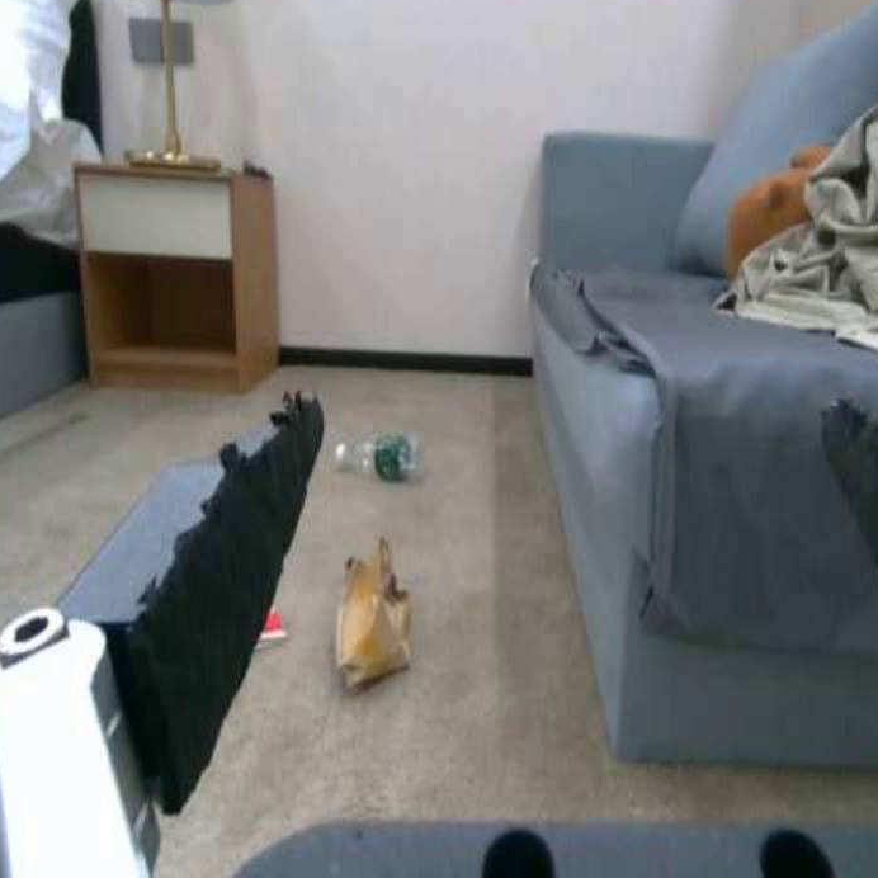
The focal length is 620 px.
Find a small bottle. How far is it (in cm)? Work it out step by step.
Pixel: (387, 457)
Endpoints: (335, 457), (418, 457)
Span in pixels = 418 - 335 = 83 px
True span: about 17.5 cm
Depth = focal length * true span / span in pixels = 620 * 17.5 / 83 = 130.7 cm
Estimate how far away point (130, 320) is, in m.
1.782
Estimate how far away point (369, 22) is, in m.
1.867
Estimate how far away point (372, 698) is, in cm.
69.6
